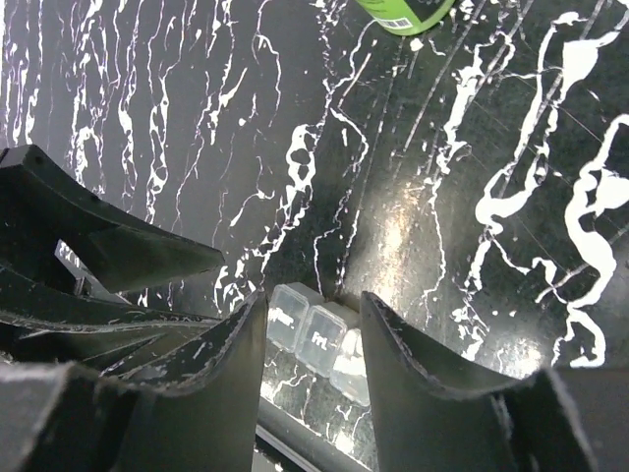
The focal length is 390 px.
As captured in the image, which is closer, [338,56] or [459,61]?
[459,61]

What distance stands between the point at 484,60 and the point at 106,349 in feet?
0.780

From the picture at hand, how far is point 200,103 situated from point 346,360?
0.230 meters

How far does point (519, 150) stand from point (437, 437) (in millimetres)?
166

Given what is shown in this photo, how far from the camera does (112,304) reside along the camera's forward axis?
0.177 m

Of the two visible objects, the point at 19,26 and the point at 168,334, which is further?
the point at 19,26

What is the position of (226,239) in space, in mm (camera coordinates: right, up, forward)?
(-72, 0, 303)

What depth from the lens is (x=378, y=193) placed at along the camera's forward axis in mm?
231

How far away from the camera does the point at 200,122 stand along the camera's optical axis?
1.027 feet

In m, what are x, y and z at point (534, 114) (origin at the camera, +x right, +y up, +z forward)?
(0.104, 0.060, 0.184)

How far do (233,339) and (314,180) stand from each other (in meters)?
0.169

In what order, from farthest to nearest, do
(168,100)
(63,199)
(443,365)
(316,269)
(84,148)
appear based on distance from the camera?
1. (84,148)
2. (168,100)
3. (316,269)
4. (63,199)
5. (443,365)

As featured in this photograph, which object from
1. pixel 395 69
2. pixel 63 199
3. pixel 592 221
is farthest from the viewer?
pixel 395 69

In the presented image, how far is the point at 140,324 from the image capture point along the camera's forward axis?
7.20 inches

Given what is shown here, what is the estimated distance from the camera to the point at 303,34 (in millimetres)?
254

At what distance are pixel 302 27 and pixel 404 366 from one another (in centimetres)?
24.1

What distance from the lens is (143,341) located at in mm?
194

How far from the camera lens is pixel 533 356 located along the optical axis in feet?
0.623

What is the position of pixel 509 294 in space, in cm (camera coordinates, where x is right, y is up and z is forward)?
(9.7, -2.8, 19.4)

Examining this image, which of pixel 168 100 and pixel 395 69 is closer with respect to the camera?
pixel 395 69

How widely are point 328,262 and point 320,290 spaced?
0.021 m

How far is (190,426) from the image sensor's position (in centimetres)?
6.1

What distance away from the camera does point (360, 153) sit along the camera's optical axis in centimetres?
23.6
